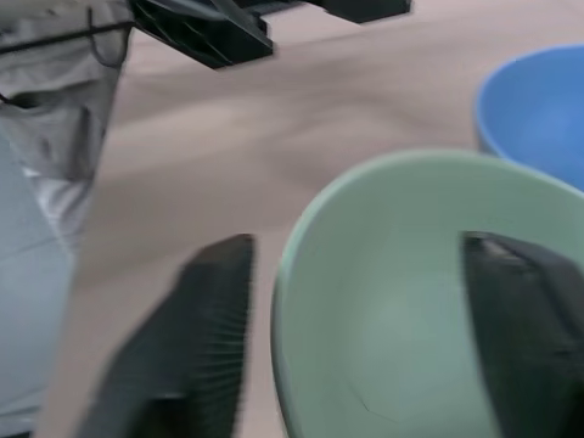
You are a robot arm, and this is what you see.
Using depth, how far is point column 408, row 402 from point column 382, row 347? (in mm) 15 mm
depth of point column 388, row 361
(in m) 0.132 m
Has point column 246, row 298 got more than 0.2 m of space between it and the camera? no
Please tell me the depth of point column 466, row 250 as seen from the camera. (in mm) 99 mm
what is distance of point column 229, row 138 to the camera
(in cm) 34.8 cm
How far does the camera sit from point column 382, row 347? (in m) 0.134 m
